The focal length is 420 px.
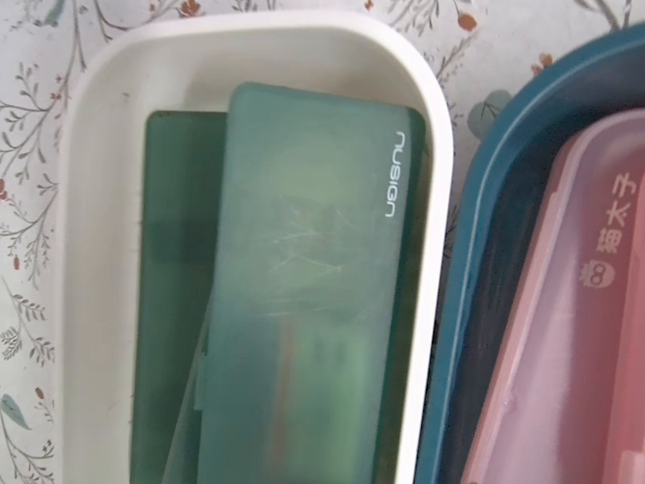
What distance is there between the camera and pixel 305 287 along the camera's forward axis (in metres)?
0.14

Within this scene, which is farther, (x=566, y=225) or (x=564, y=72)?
(x=566, y=225)

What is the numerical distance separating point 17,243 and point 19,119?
7.7 cm

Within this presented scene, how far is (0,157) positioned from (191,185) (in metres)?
0.18

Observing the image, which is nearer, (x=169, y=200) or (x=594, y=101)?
(x=594, y=101)

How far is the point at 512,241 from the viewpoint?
0.589ft

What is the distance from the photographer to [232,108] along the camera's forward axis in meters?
0.15

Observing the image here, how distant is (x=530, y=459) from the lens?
0.549ft

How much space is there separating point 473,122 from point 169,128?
0.13m

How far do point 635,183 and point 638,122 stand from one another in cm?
2.0

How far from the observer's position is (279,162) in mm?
145

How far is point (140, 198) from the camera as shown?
20.4 centimetres

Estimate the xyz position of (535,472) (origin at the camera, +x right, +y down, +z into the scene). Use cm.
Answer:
(8.2, 8.5, 16.7)

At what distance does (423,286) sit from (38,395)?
0.912 ft

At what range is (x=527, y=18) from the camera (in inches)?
7.33

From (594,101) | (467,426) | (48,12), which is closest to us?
(594,101)

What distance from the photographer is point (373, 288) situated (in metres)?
0.14

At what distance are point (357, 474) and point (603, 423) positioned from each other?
0.302 feet

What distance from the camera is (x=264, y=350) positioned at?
0.462 ft

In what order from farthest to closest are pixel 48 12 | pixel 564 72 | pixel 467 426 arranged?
pixel 48 12, pixel 467 426, pixel 564 72

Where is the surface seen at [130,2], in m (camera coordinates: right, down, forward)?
(-0.109, -0.125, 0.235)

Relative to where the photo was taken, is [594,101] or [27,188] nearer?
[594,101]

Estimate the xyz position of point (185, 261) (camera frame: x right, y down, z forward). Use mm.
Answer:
(-63, 9, 183)
